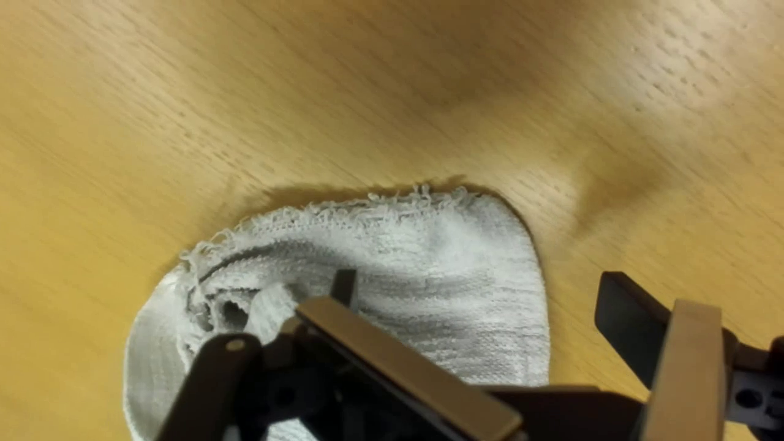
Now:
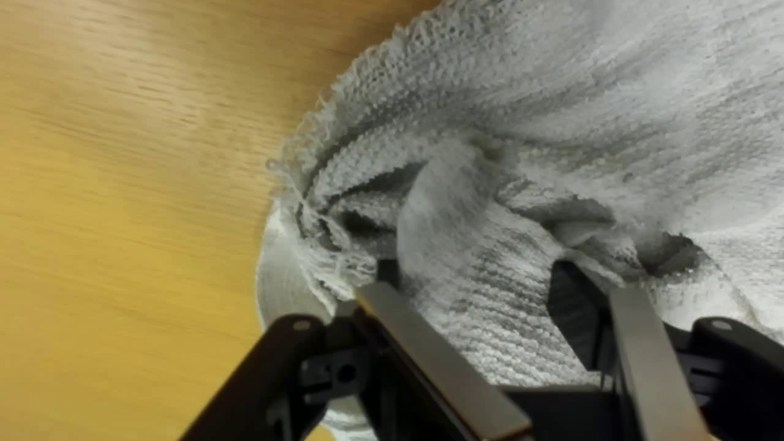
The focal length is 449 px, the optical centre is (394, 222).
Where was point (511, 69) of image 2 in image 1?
[375, 259]
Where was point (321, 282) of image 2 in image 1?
[187, 345]
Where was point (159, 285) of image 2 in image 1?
[42, 280]
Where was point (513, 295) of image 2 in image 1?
hidden
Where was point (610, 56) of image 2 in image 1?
[438, 275]
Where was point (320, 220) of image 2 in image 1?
[205, 303]
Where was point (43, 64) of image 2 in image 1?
[30, 92]
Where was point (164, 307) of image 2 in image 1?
[37, 299]
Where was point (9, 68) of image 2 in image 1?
out of view
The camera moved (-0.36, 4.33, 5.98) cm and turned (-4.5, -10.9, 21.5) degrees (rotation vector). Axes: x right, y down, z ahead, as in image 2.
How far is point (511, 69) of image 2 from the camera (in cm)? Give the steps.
In image 1: (375, 259)
Lens distortion: small
With the camera's turn undone = (375, 259) rotated by (4.5, 10.9, -21.5) degrees = (467, 213)
Disparity in y = 213 - 69 = 144 px
Pixels from centre = 213 - 222 = -9 px
Depth = (focal length * move down - pixels from centre * move ahead) / disparity = (449 * 4.33 - (-9) * 5.98) / 144 = (1944.17 - (-53.82)) / 144 = 1997.99 / 144 = 13.9 cm
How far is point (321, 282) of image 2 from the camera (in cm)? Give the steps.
In image 1: (187, 345)
Lens distortion: small
With the camera's turn undone = (187, 345) rotated by (4.5, 10.9, -21.5) degrees = (332, 349)
Disparity in y = 349 - 282 = 67 px
Pixels from centre = 349 - 222 = 127 px
Depth = (focal length * move down - pixels from centre * move ahead) / disparity = (449 * 4.33 - 127 * 5.98) / 67 = (1944.17 - 759.46) / 67 = 1184.71 / 67 = 17.7 cm
